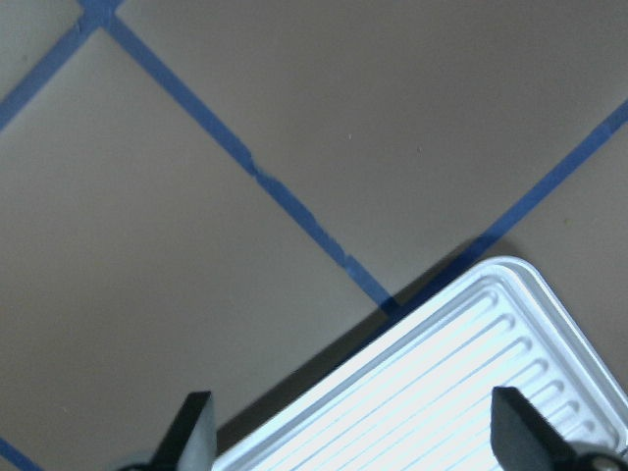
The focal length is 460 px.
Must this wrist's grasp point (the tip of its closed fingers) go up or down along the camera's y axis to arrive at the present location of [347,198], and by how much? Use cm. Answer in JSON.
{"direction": "up", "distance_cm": 7.9}

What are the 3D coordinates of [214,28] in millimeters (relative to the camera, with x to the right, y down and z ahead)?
(-54, -109, 242)

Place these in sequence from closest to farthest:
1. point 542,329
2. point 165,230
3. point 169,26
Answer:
point 169,26 → point 165,230 → point 542,329

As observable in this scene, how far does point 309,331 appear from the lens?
284 mm

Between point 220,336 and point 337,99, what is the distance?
157mm

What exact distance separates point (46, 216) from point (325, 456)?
0.747 ft

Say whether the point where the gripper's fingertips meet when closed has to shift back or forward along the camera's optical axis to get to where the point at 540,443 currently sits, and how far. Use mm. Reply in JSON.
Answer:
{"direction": "back", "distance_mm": 47}

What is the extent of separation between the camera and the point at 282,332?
0.928ft

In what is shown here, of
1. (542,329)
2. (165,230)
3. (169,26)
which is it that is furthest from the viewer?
(542,329)

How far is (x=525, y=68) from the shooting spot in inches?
10.06

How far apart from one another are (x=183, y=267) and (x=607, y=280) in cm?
26.5

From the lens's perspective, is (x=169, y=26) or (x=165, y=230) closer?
(x=169, y=26)

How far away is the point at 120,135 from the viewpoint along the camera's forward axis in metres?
0.251

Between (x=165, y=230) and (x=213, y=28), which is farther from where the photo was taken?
(x=165, y=230)

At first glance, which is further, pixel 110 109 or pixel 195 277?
pixel 195 277

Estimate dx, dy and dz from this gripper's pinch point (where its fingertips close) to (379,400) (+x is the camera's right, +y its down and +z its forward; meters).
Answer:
(0.029, 0.049, 0.134)

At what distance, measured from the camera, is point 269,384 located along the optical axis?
11.42 inches

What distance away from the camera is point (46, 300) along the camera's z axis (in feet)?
0.889

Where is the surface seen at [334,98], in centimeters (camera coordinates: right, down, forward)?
(1.0, -7.6, 25.3)

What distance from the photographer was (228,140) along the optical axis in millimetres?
256

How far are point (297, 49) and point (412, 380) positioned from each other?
21.1 cm

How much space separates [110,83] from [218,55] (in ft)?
0.197

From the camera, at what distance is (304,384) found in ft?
0.957

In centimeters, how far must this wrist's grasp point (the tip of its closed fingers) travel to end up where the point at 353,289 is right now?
12.2

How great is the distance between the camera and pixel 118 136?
0.825 feet

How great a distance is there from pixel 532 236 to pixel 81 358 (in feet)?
0.939

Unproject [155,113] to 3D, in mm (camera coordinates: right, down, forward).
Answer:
(-88, -67, 250)
